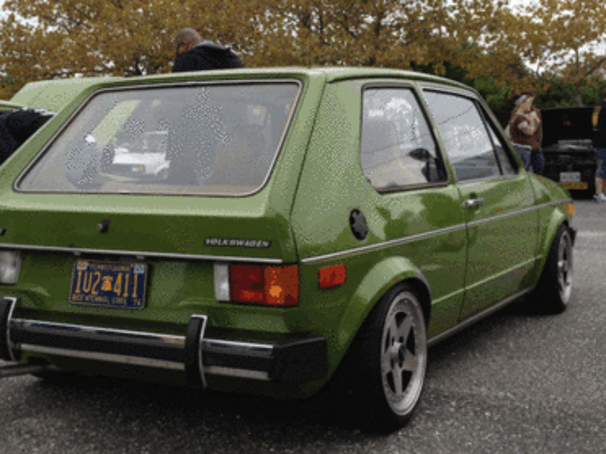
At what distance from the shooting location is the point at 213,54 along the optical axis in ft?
22.9

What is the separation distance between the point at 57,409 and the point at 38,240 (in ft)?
3.13

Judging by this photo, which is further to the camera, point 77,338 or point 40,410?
point 40,410

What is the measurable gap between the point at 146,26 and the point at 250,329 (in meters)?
31.4

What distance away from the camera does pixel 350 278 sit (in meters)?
3.27

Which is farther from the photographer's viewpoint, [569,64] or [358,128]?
[569,64]

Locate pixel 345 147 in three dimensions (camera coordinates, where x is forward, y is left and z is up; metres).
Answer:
(3.44, -0.17, 0.32)

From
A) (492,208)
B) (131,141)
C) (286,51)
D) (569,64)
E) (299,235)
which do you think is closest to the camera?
(299,235)

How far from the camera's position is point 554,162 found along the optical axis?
16.1m

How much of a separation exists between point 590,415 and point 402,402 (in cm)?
87

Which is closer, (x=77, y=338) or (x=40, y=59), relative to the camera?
(x=77, y=338)

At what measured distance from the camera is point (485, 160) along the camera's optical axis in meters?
4.84

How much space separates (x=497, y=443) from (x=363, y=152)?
1321mm

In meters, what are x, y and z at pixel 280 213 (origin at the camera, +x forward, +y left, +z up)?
(3.05, 0.08, 0.05)

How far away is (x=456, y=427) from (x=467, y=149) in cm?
162

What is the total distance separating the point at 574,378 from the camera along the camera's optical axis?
4.39 m

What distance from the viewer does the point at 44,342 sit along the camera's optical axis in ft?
11.0

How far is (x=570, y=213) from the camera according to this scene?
5.97 m

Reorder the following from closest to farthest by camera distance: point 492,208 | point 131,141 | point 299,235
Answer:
point 299,235, point 131,141, point 492,208

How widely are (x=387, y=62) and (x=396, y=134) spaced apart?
2150 centimetres

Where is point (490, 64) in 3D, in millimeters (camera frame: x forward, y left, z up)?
(28871, -6401, 5544)

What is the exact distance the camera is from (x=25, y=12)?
34.8m

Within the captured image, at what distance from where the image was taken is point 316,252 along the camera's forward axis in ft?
10.2
